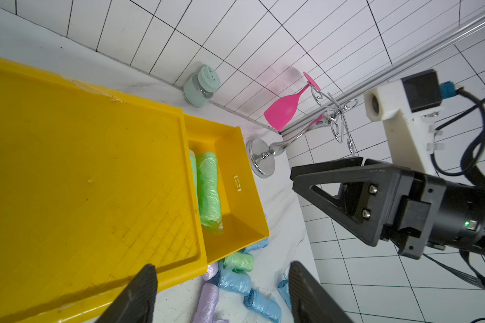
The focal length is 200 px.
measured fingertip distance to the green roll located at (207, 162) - 22.2 centimetres.
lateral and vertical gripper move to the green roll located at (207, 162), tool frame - Left by 1.6 centimetres, down by 5.7 centimetres.
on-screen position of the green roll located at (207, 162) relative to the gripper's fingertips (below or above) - Above.
